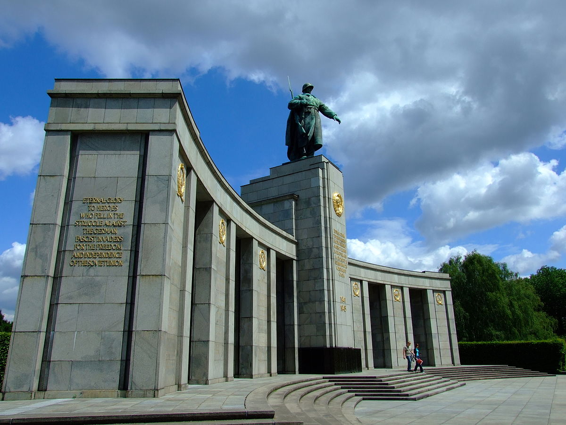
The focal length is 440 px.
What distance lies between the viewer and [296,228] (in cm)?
2575

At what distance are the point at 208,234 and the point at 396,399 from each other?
9.50 m

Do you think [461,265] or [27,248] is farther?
[461,265]

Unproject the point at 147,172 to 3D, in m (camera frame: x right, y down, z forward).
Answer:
(-4.04, -1.19, 13.12)

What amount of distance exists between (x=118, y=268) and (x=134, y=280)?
0.57 metres

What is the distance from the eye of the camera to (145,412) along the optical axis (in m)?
8.38

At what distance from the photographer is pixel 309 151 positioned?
28.4 m

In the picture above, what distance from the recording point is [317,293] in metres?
24.0

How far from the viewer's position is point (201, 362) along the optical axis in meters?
15.8

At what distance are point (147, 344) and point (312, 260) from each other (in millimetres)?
13978

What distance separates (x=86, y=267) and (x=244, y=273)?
31.4 feet

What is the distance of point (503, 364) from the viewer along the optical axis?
34500 mm

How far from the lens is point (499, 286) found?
4400cm

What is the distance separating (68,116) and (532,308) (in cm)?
4630

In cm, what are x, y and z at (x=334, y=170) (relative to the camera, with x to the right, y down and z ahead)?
(316, -261, 2709)

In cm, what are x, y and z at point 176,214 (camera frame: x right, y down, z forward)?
(-336, 7, 1385)

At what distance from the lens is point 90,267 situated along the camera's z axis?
1240 cm

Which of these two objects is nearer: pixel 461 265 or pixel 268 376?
pixel 268 376

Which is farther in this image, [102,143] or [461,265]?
[461,265]

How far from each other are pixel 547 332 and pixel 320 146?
3342 centimetres

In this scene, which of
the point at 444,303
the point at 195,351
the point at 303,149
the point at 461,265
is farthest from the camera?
the point at 461,265

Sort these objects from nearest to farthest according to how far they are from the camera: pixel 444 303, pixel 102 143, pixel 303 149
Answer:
pixel 102 143 → pixel 303 149 → pixel 444 303

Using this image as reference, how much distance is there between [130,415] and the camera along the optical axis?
8.09 meters
